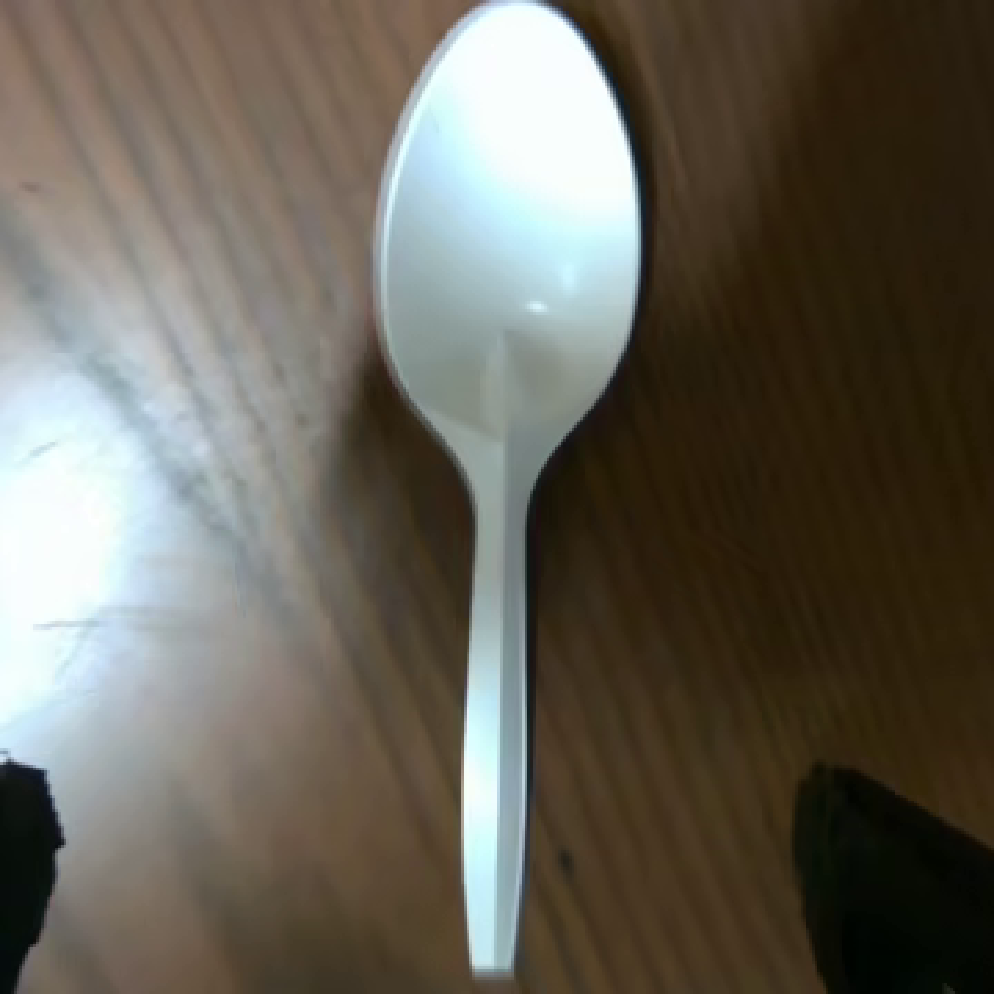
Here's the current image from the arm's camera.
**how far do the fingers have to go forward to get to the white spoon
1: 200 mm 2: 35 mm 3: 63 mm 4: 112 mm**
3: 63 mm

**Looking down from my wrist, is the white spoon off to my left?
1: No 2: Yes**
1: No

